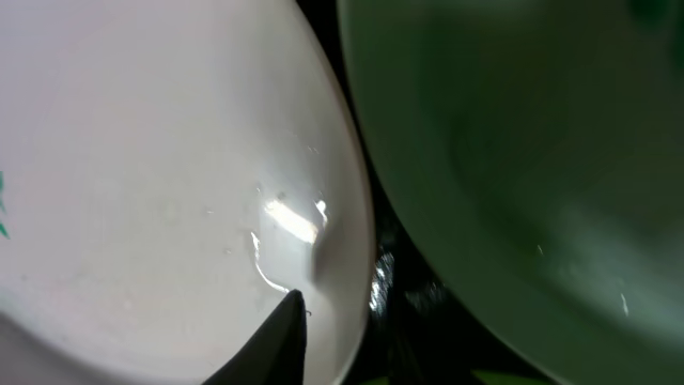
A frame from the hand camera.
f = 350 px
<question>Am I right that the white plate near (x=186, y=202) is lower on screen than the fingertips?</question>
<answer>no</answer>
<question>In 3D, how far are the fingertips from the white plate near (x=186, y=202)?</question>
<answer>~55 mm</answer>
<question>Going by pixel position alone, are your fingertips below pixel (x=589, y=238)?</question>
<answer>yes</answer>
